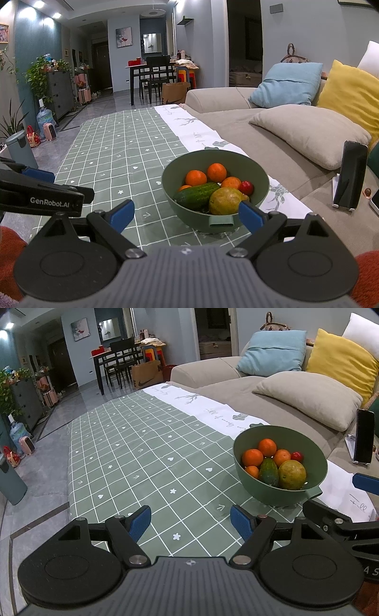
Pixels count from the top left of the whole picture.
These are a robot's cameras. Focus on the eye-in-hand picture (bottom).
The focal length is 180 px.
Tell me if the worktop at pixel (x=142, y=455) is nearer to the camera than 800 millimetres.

Yes

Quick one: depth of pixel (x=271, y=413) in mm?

I'd estimate 568 millimetres.

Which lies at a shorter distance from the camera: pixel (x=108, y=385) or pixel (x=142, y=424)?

The closer one is pixel (x=142, y=424).

